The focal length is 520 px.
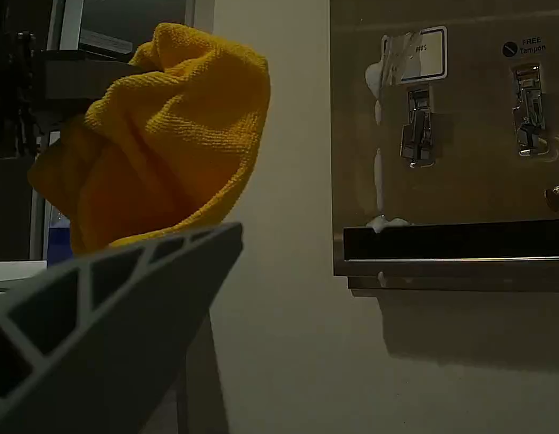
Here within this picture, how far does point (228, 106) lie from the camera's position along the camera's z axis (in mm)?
309

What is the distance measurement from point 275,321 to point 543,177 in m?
0.439

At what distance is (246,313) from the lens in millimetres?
807

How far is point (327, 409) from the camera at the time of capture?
2.307 ft

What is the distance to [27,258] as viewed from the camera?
6.573 ft

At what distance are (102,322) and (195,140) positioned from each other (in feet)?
0.756

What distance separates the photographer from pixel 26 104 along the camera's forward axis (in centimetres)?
33.1

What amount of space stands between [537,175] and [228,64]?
31.2 centimetres

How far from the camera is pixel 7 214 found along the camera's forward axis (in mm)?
1940

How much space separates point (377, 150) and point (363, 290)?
0.591 feet

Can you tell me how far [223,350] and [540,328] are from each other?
0.488 metres

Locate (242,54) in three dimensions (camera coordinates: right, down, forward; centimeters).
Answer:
(-2.6, -9.6, 31.4)

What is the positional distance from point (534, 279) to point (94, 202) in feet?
1.246

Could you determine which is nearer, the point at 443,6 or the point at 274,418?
the point at 443,6

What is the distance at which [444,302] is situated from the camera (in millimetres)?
583

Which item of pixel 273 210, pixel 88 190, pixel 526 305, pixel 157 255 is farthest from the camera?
pixel 273 210

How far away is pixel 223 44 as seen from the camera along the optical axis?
1.037 feet

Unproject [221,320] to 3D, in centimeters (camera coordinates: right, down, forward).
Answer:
(-8.8, 15.7, 84.8)

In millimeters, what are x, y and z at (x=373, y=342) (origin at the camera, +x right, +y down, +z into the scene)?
(108, 155, 652)

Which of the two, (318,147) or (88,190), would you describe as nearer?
(88,190)

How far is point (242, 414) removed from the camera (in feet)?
2.676

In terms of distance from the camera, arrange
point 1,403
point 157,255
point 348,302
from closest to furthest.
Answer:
1. point 1,403
2. point 157,255
3. point 348,302
